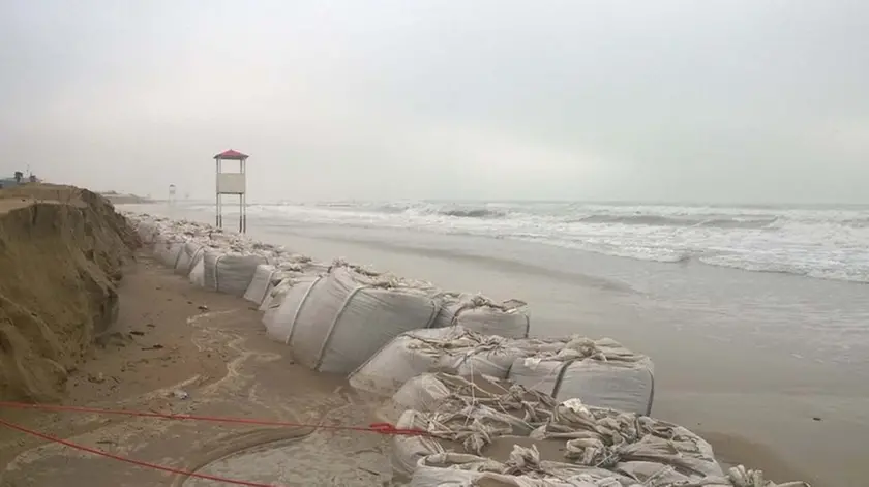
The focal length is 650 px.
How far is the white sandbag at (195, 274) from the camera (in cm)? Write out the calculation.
Edge pixels: (201, 257), (201, 287)
Physical size ≈ 36.2 cm
Size in pixels = 287 − 257 = 30 px
Distance from the camera = focal length × physical size / size in pixels = 650 × 36.2 / 30 = 784.3 cm
